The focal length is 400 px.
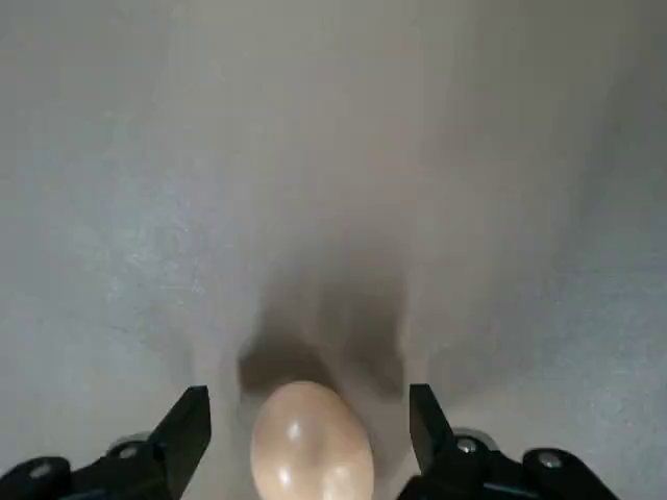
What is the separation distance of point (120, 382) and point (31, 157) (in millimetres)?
101

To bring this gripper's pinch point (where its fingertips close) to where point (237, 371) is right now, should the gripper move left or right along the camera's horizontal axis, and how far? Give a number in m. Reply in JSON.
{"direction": "left", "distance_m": 0.032}

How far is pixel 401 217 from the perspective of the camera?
15.1cm

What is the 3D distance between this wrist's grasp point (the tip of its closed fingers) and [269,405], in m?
0.020

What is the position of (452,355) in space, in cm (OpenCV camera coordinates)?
(4.6, 4.1, 15.7)

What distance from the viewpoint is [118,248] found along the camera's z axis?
16.5 cm

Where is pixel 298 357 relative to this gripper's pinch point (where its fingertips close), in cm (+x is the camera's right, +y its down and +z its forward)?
(-0.6, -1.1, 0.8)

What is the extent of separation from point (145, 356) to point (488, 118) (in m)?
0.166

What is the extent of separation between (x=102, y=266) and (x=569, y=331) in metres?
0.187

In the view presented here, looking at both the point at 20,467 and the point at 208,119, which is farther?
the point at 208,119

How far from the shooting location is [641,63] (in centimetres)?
13.4

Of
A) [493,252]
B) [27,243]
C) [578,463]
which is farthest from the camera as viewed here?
[27,243]

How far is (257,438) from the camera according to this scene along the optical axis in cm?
13.9

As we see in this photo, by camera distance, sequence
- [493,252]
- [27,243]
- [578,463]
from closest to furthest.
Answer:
[578,463], [493,252], [27,243]

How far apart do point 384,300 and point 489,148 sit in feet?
0.222

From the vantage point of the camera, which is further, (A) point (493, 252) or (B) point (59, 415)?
(B) point (59, 415)

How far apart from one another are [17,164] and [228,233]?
9.3 centimetres

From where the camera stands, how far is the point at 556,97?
0.454 ft

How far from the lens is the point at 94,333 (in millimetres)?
173

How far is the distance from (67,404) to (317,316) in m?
0.123

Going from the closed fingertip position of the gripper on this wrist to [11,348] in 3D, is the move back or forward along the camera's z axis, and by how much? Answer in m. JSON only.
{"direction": "forward", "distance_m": 0.022}

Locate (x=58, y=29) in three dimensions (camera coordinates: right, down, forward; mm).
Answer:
(-106, -85, 153)

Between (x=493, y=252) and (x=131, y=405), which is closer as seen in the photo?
(x=493, y=252)

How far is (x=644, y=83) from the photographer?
13.5 cm

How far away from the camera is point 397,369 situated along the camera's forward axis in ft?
0.526

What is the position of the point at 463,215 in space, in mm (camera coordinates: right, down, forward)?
(47, -14, 148)

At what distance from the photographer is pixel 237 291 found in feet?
0.533
